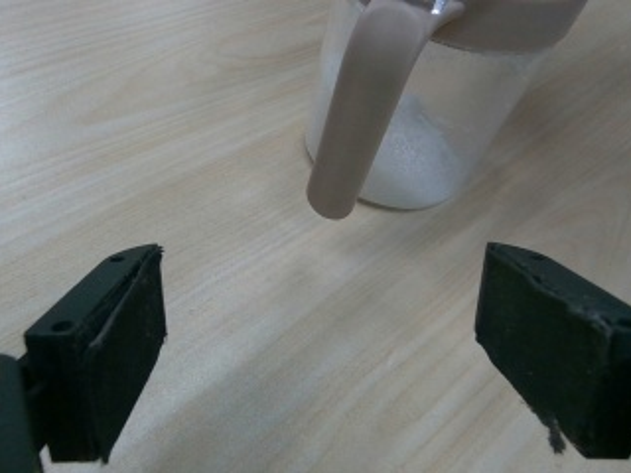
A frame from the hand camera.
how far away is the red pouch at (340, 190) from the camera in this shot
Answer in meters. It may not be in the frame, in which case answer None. None
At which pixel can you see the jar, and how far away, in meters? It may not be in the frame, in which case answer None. (422, 127), 0.155 m
